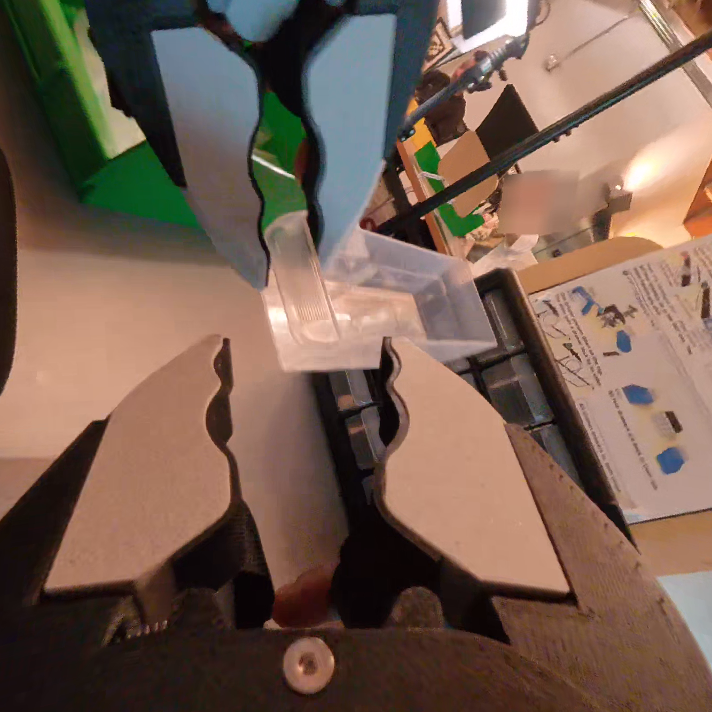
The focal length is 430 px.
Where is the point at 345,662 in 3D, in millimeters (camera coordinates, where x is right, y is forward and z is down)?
(-1, 49, 36)

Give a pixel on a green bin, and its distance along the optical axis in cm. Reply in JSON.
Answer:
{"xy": [55, 78], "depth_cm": 23.4}

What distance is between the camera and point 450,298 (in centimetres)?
27.5

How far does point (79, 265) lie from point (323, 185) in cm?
18.4

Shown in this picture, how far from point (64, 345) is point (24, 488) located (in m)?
0.08

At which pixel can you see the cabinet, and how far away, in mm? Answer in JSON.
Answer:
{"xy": [510, 388], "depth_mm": 372}

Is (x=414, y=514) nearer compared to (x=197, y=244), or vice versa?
(x=414, y=514)

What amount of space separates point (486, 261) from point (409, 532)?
2.85m

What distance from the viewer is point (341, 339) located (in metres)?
0.16

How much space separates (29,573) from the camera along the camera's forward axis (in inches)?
2.24

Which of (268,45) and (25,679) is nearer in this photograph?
(25,679)

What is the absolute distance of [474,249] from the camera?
2.65 metres

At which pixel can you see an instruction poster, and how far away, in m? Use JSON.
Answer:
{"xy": [710, 355], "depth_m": 0.518}

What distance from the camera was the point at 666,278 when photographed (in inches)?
21.69

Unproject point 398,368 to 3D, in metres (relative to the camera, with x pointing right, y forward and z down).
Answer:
(0.010, 0.112, 0.003)

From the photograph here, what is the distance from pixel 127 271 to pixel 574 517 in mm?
292

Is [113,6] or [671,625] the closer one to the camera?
[671,625]

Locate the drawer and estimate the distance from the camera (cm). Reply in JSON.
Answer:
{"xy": [383, 305], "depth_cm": 25.1}

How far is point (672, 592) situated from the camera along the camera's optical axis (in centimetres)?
383.0

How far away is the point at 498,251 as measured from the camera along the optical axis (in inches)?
109.39

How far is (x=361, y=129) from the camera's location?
142 millimetres
